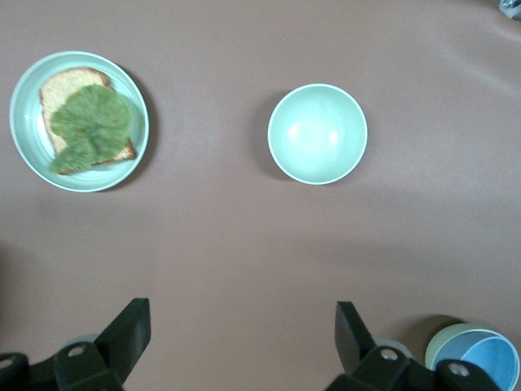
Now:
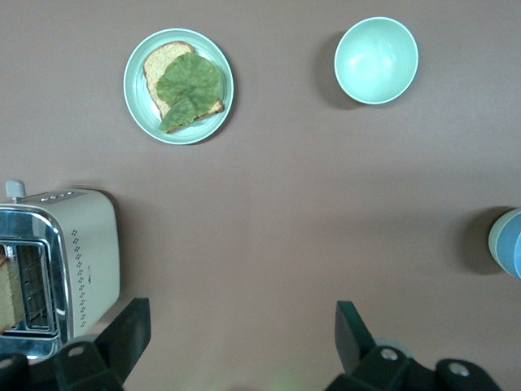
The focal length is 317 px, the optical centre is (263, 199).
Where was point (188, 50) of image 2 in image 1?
[98, 81]
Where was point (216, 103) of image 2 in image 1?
[125, 150]
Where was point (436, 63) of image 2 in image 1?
[390, 144]
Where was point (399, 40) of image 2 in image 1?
[348, 114]
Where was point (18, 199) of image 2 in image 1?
out of view
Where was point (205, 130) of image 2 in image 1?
[110, 178]
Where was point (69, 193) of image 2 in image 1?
out of view
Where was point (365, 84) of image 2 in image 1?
[306, 155]
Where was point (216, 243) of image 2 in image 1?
[106, 313]
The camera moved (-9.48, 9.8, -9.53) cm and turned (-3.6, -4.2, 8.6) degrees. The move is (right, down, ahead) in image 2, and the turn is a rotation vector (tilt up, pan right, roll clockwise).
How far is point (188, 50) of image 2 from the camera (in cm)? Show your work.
In image 1: (98, 81)
Lens distortion: small
Corrected for the turn = (98, 81) rotated by (3.6, 4.2, -8.6) degrees = (106, 87)
Shift in x = 106 - 188 = -82 px
Pixels from centre = 106 - 263 = -157 px
Depth = (focal length · move right - pixels from centre · move ahead) / shift = (317 · (-9.48) - (-157) · (-9.53)) / (-82) = (-3005.16 - 1496.21) / (-82) = -4501.37 / (-82) = 54.9 cm
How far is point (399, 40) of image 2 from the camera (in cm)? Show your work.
In image 1: (348, 114)
Lens distortion: small
Corrected for the turn = (348, 114) rotated by (3.6, 4.2, -8.6) degrees = (359, 76)
Shift in x = 359 - 399 = -40 px
Pixels from centre = 359 - 263 = 96 px
Depth = (focal length · move right - pixels from centre · move ahead) / shift = (317 · (-9.48) - 96 · (-9.53)) / (-40) = (-3005.16 - (-914.88)) / (-40) = -2090.28 / (-40) = 52.3 cm
